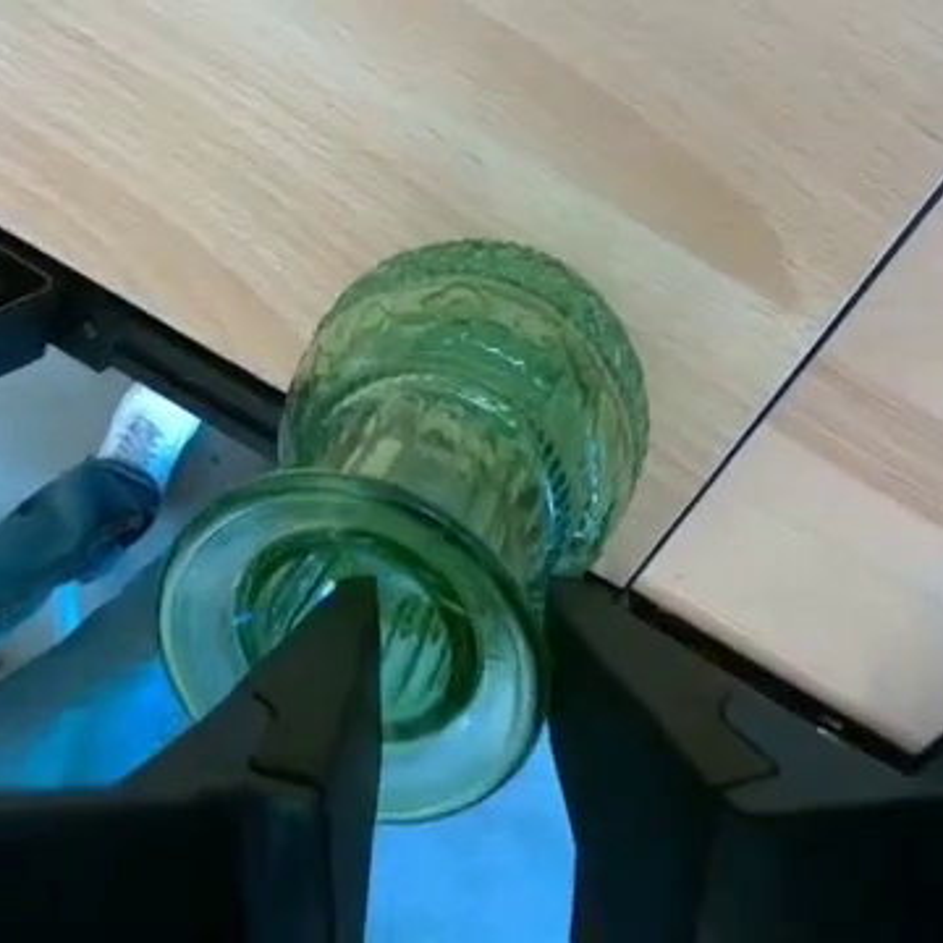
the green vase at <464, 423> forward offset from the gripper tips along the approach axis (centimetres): 3
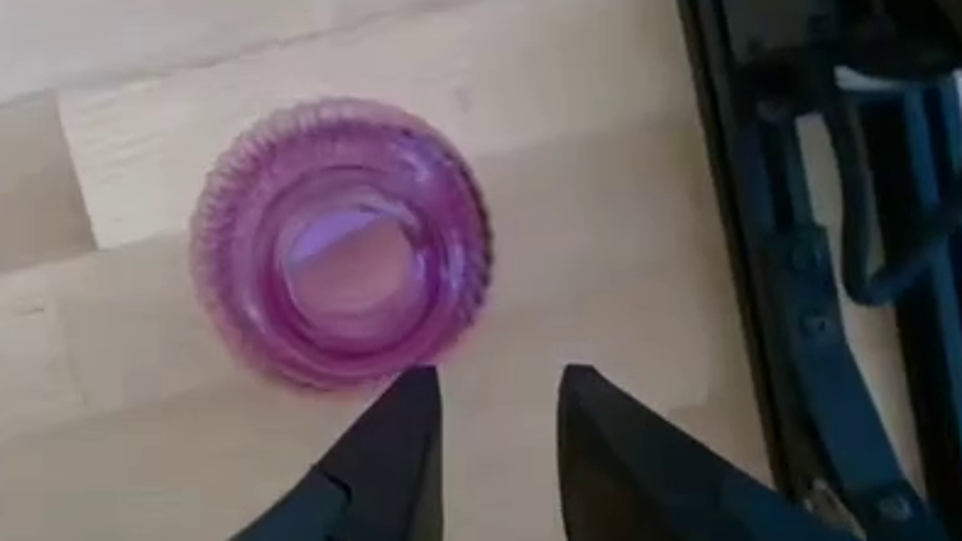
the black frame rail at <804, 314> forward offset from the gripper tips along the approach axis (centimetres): 12
